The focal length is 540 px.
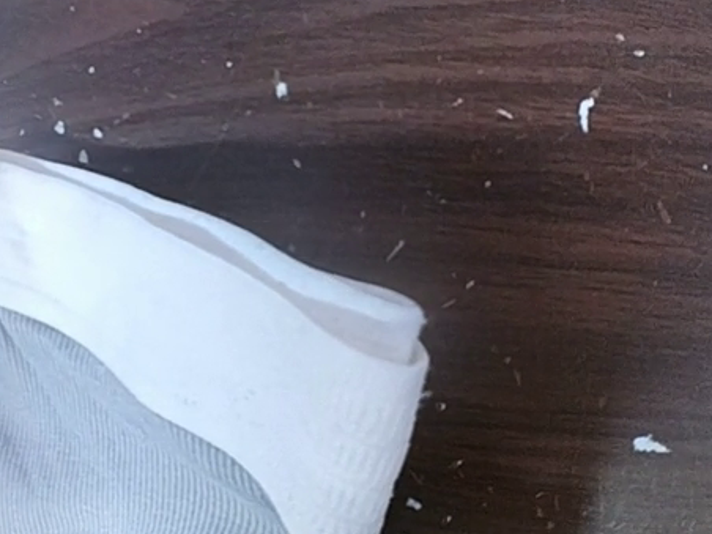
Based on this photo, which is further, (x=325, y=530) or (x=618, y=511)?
(x=618, y=511)

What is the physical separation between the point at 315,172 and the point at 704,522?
0.118 metres

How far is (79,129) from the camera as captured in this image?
120 mm

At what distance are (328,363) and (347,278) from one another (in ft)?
0.099

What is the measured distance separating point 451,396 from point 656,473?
0.050 meters

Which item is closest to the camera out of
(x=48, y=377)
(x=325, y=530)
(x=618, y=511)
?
(x=325, y=530)

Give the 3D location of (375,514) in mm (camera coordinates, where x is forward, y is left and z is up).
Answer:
(80, -4, -40)

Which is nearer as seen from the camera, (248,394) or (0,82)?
(248,394)

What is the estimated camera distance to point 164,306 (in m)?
0.100

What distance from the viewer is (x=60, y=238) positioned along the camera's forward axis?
109 mm

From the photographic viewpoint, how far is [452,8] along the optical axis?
0.097 meters

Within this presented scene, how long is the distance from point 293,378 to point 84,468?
83 mm

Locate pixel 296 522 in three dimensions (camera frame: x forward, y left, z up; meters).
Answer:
(0.083, 0.009, -0.043)

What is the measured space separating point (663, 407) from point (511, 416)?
0.108ft

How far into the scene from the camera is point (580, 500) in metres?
0.102

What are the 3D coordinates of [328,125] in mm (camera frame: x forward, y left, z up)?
(106, 5, 29)

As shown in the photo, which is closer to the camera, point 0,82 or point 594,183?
point 594,183

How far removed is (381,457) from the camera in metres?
0.079

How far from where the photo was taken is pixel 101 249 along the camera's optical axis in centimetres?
10.4

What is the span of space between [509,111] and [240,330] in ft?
0.212

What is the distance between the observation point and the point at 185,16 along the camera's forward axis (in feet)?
0.361

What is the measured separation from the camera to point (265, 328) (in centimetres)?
8.9

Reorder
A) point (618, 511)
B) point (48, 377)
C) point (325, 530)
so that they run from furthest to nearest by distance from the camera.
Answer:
point (48, 377)
point (618, 511)
point (325, 530)
